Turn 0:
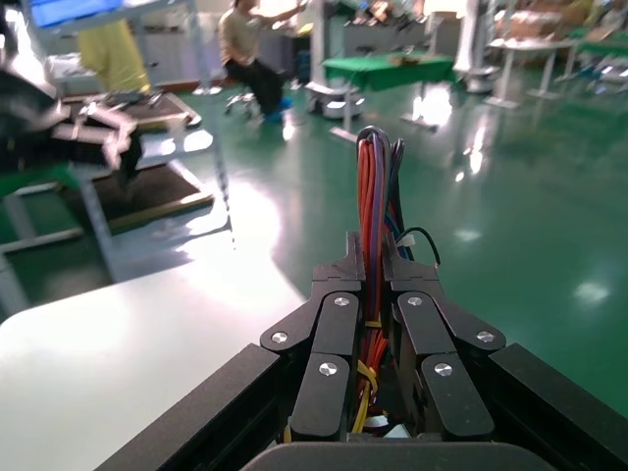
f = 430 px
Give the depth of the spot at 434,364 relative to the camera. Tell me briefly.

Depth: 0.09 meters.

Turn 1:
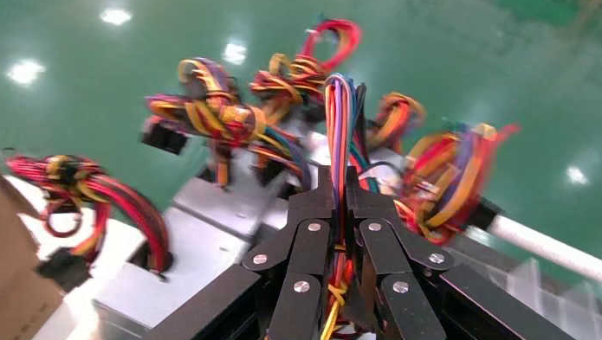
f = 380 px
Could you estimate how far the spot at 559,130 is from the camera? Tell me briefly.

Somewhere near 2.22 meters.

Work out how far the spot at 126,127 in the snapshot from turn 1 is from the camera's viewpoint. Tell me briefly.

1.55 meters or so.

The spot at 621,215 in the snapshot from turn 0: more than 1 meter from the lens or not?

yep

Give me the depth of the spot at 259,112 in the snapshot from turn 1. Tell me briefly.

0.28 meters from the camera.

